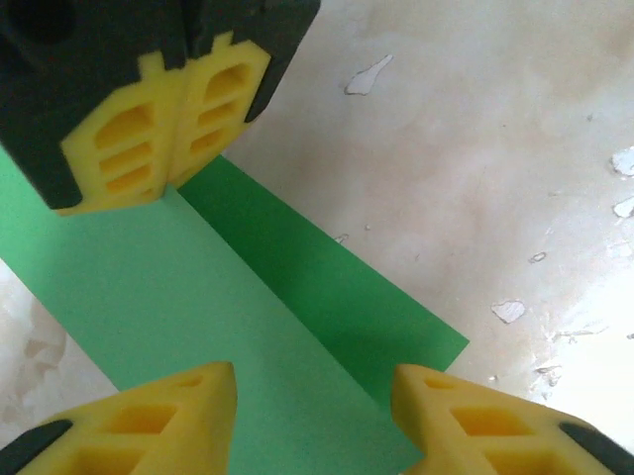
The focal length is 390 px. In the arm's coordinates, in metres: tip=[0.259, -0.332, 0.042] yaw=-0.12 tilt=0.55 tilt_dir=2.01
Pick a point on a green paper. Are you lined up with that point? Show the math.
Green paper: pixel (372, 327)
Going straight down, the gripper lands at: (313, 382)
Gap right in the picture ≈ 0.010 m
Gap up in the picture ≈ 0.009 m
Picture right, in the arm's axes = (cos(yaw), sin(yaw)) = (cos(-0.12), sin(-0.12)) = (0.993, -0.120)
Picture up, in the arm's axes = (-sin(yaw), cos(yaw)) = (0.120, 0.993)
Move = gap right * picture right + gap up * picture up = 0.010 * (0.993, -0.120) + 0.009 * (0.120, 0.993) = (0.011, 0.008) m
Goal = tip + move = (0.259, -0.332) + (0.011, 0.008) = (0.270, -0.324) m
Distance to move = sqrt(0.011^2 + 0.008^2) = 0.014 m
Lined up (within 0.02 m)? 0.014 < 0.02, so yes
